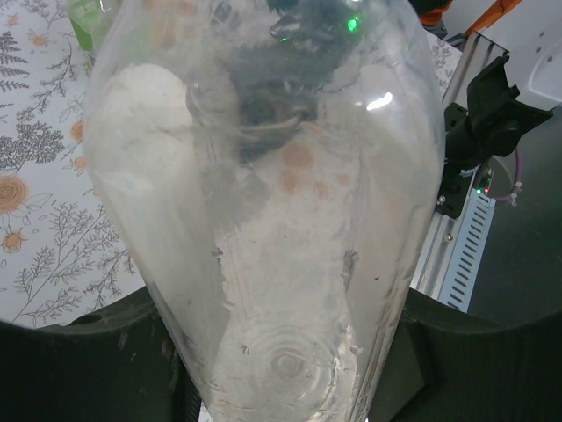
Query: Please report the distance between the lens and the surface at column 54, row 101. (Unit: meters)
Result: 0.403
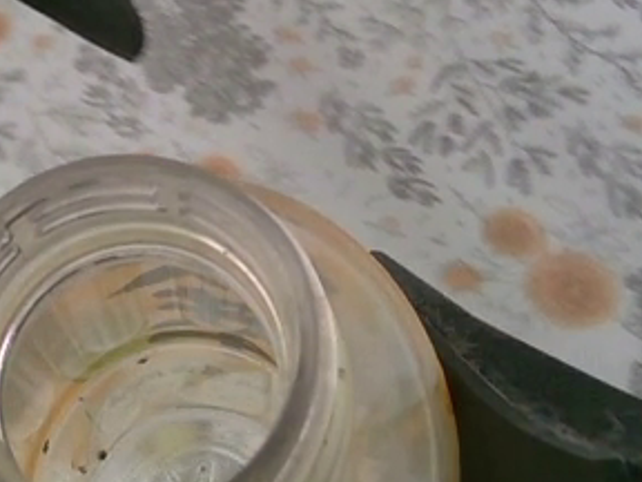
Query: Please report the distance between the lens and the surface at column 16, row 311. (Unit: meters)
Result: 0.102
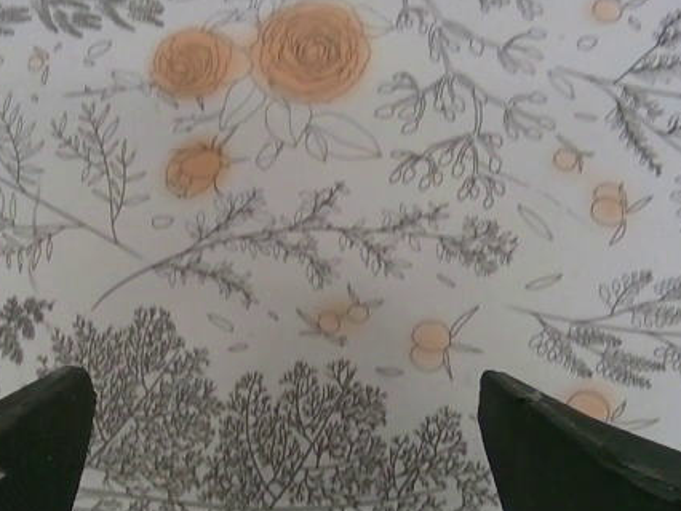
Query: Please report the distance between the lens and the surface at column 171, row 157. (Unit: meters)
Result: 0.207
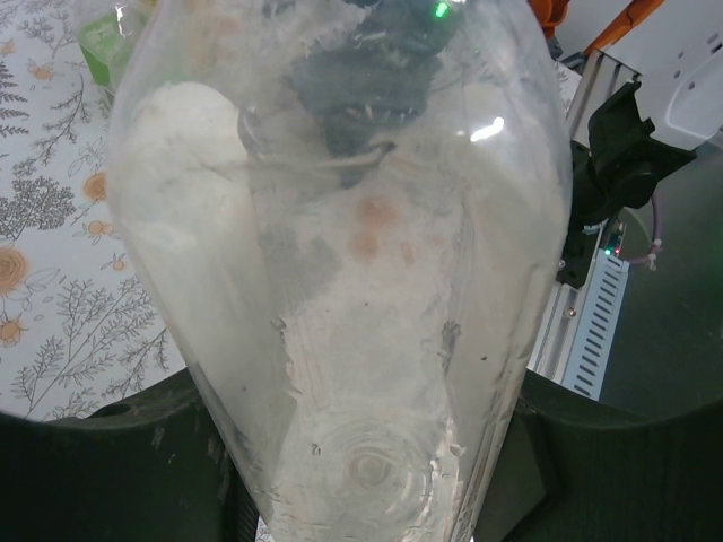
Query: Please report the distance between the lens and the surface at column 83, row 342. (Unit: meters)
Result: 0.344
